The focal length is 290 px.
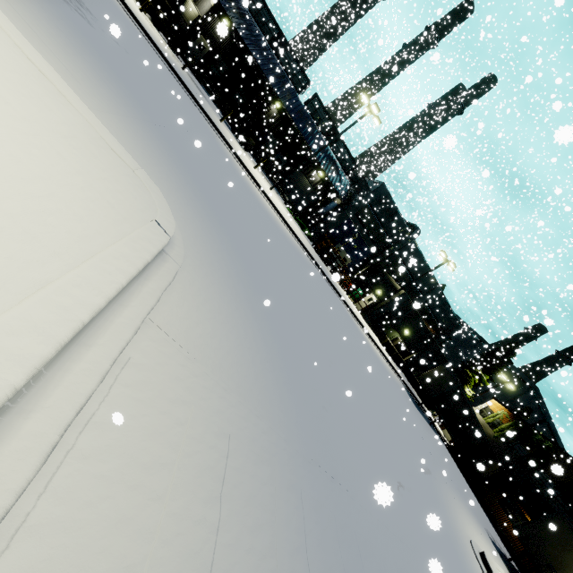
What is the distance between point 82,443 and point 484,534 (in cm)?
2272

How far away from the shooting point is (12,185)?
2322 mm

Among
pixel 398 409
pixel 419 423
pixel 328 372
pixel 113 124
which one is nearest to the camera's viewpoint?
pixel 113 124

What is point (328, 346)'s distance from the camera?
9.97 meters

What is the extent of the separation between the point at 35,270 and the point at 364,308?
101 ft

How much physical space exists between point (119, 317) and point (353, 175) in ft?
149

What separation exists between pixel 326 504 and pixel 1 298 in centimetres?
442

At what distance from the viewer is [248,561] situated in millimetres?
2484

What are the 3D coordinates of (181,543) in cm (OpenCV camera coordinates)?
(-77, 189, 211)

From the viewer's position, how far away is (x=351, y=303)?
2761 cm

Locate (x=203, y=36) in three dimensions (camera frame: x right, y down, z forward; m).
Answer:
(-8.99, -27.17, 31.11)

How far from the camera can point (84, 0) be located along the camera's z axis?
9047 mm

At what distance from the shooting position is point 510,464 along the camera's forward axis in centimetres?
3039

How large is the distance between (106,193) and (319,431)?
5.02 m

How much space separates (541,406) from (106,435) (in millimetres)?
67338

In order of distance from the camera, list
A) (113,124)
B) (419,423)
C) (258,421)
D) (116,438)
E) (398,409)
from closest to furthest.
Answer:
(116,438), (258,421), (113,124), (398,409), (419,423)

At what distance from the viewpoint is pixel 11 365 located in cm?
159

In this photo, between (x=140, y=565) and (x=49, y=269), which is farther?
(x=49, y=269)

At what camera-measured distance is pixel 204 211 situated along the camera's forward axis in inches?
276

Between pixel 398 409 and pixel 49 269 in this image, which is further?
pixel 398 409

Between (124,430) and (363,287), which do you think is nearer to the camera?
(124,430)

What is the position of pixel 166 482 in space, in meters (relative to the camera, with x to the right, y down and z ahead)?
(-0.95, 1.56, 2.28)

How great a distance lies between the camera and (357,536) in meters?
4.27
